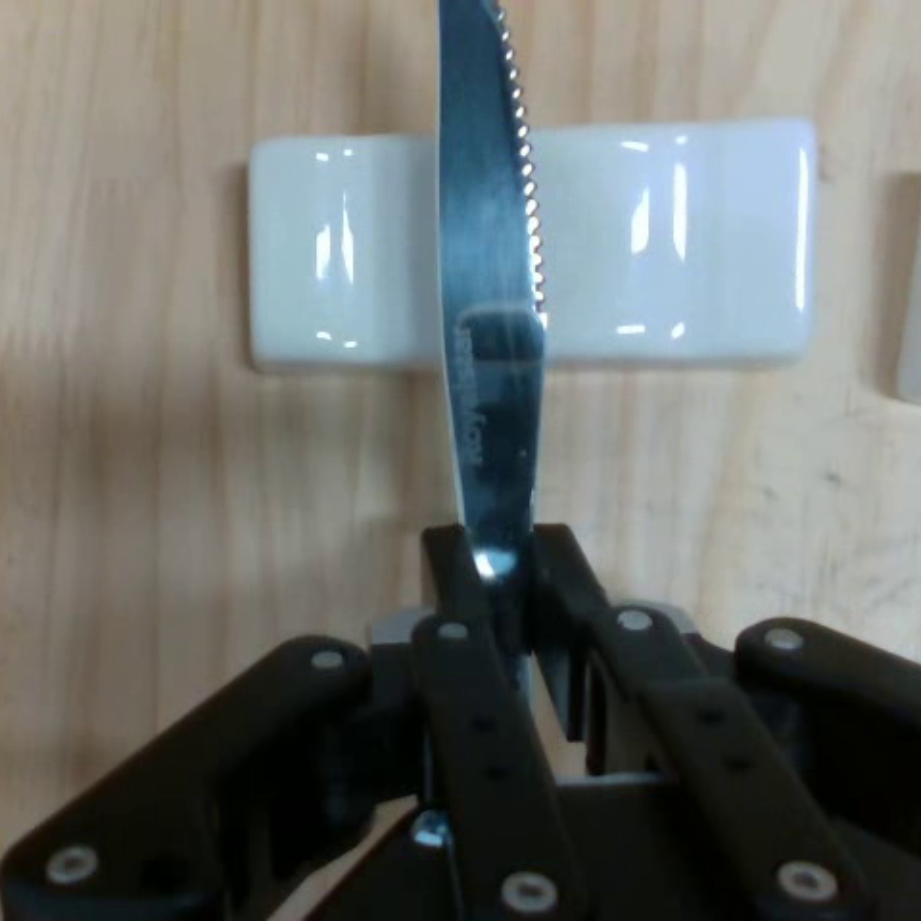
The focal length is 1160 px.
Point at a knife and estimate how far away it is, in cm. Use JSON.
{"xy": [488, 206], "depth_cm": 18.2}
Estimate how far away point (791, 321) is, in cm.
20.7
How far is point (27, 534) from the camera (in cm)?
23.8
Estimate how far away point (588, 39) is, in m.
0.230
